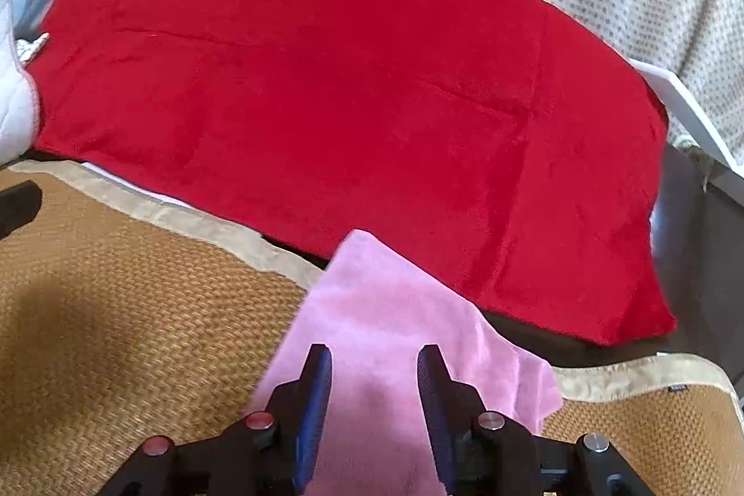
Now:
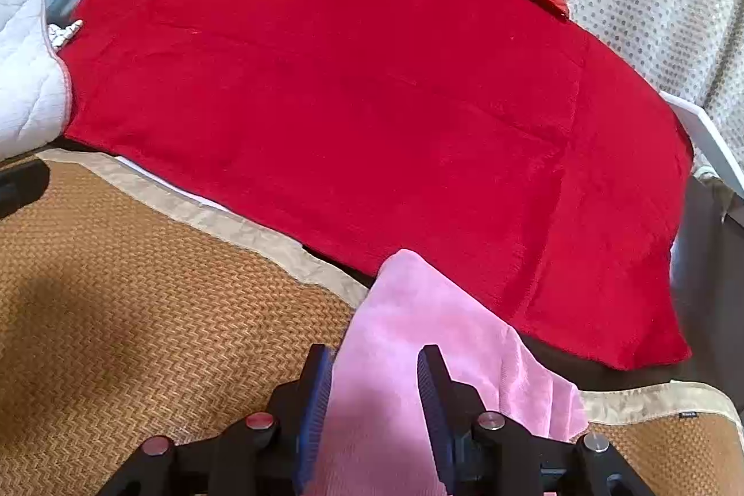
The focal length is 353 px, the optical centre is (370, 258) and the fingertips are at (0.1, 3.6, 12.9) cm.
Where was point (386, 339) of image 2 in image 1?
[332, 319]
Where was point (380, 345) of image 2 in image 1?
[324, 325]
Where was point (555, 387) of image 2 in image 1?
[522, 364]
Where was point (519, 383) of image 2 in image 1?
[479, 360]
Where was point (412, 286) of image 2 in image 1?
[362, 266]
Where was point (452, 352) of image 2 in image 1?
[403, 331]
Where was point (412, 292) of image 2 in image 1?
[361, 272]
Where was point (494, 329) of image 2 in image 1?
[451, 305]
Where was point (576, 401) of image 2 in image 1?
[549, 379]
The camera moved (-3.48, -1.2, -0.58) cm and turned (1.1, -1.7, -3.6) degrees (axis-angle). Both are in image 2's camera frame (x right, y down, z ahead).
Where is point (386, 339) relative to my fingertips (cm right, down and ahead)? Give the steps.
Same point in image 1: (332, 319)
Lens distortion: small
Without the rotation = (332, 319) rotated by (-1.1, 1.7, 3.6) degrees = (338, 324)
Shift in x = 338 - 386 = -48 px
Pixels from centre = 338 - 370 = -32 px
Depth = (focal length × move right - pixels from centre × move ahead) / shift = (353 × (-3.48) - (-32) × (-0.58)) / (-48) = (-1228.44 - 18.56) / (-48) = -1247 / (-48) = 26.0 cm
Right of the camera = (x - centre x) × depth / focal length = (386 - 370) × 26.0 / 353 = 1.2 cm
Down from the camera = (y - centre y) × depth / focal length = (339 - 258) × 26.0 / 353 = 6.0 cm
Offset = (right, down, depth) - fingertips = (1.2, 6.0, 26.0) - (0.1, 3.6, 12.9) = (1.1, 2.4, 13.1) cm
Between the fingers? no
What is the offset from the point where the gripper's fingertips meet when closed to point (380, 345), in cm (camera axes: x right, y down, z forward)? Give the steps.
Same point in image 1: (324, 325)
Lens distortion: small
Without the rotation = (324, 325) rotated by (-1.1, 1.7, 3.6) degrees = (330, 329)
Shift in x = 330 - 380 = -50 px
Pixels from centre = 330 - 370 = -40 px
Depth = (focal length × move right - pixels from centre × move ahead) / shift = (353 × (-3.48) - (-40) × (-0.58)) / (-50) = (-1228.44 - 23.2) / (-50) = -1251.64 / (-50) = 25.0 cm
Right of the camera = (x - centre x) × depth / focal length = (380 - 370) × 25.0 / 353 = 0.7 cm
Down from the camera = (y - centre y) × depth / focal length = (345 - 258) × 25.0 / 353 = 6.2 cm
Offset = (right, down, depth) - fingertips = (0.7, 6.2, 25.0) - (0.1, 3.6, 12.9) = (0.6, 2.6, 12.1) cm
Between the fingers? no
